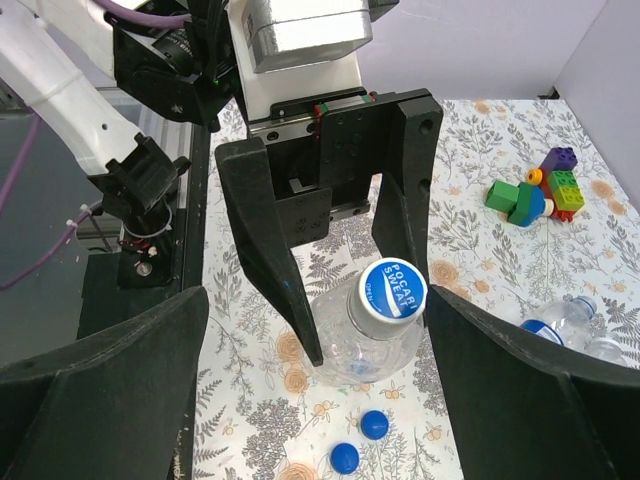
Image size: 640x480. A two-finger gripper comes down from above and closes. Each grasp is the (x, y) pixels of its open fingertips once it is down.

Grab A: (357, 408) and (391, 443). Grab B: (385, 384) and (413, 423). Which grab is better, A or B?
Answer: A

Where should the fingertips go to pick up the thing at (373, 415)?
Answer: [[361, 404], [387, 446]]

